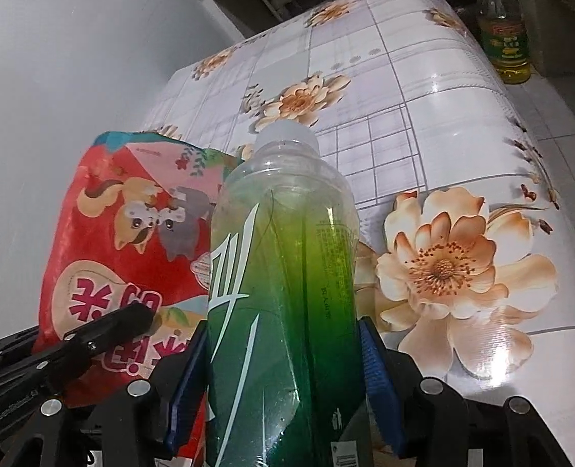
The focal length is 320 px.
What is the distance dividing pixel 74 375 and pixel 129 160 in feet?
0.442

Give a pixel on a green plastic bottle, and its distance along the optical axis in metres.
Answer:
(286, 321), 0.094 metres

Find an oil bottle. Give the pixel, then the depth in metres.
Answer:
[503, 39], 0.606 metres

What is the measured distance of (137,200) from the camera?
178 mm

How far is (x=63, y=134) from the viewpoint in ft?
1.469

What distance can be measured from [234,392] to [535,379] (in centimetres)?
13.4

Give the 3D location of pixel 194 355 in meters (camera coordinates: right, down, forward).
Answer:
(-0.030, 0.039, 0.093)

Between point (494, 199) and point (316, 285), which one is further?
point (494, 199)

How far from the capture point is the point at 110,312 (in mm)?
154

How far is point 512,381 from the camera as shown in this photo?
0.107m

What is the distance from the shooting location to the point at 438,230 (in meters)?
0.168

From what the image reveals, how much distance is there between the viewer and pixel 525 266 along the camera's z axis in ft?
0.424

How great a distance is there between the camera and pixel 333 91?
29.9cm

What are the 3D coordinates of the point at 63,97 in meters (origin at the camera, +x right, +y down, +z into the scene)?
(-0.422, -0.266, 0.447)

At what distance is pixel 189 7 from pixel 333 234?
42.68 inches

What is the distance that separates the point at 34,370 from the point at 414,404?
0.151 metres

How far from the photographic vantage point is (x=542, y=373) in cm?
10.0

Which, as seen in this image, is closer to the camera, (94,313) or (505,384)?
(505,384)

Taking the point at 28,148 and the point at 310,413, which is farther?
the point at 28,148
